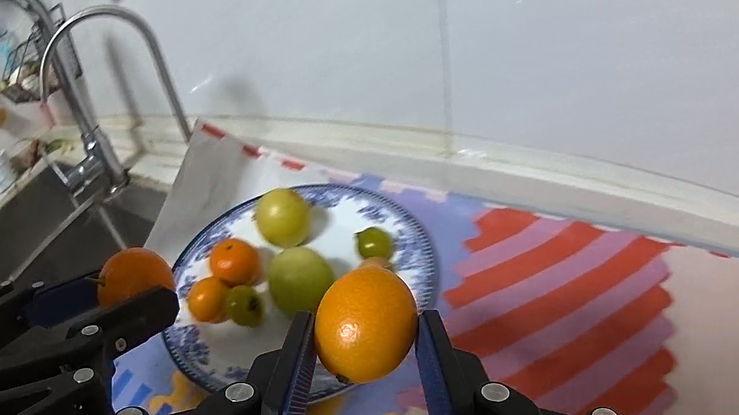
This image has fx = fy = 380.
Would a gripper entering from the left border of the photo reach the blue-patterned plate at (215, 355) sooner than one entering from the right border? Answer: yes
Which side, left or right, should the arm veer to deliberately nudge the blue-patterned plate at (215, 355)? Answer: left
